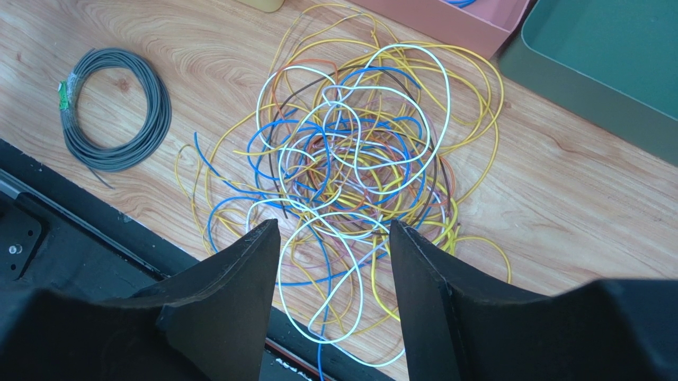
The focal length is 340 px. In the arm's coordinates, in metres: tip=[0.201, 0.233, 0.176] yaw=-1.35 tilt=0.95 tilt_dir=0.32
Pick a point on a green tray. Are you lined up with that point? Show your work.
Green tray: at (591, 54)
Spot straight below the gripper: (358, 219)
Gap right in the picture ≈ 0.197 m
Gap up in the picture ≈ 0.137 m
Picture right, in the arm's axes = (cos(yaw), sin(yaw)) = (cos(-1.35), sin(-1.35)) = (0.219, -0.976)
Picture up, in the arm's axes = (-sin(yaw), cos(yaw)) = (0.976, 0.219)
Move = gap right * picture right + gap up * picture up = 0.197 * (0.219, -0.976) + 0.137 * (0.976, 0.219) = (0.177, -0.162) m
Target = tip + move = (0.201, 0.233) + (0.177, -0.162) = (0.378, 0.071) m
Distance to move = sqrt(0.177^2 + (-0.162)^2) = 0.240 m
Lined up (within 0.02 m)? 0.240 >= 0.02, so no
